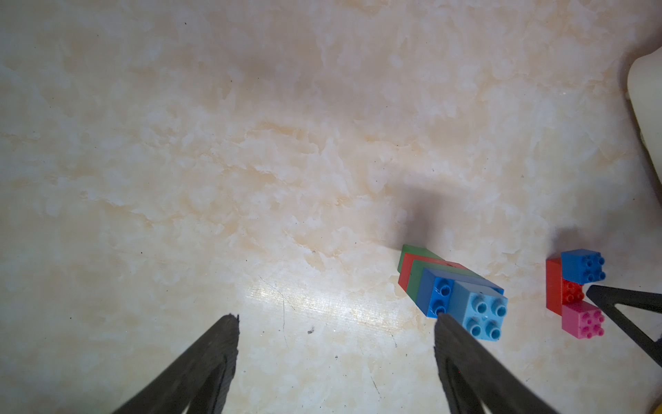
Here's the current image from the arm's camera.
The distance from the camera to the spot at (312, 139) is 10.0 inches.
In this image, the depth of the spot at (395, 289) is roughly 11.1 inches.
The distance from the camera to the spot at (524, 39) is 10.9 inches.
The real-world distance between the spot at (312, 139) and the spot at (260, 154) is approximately 2.3 inches.
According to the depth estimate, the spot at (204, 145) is 9.4 inches from the camera.
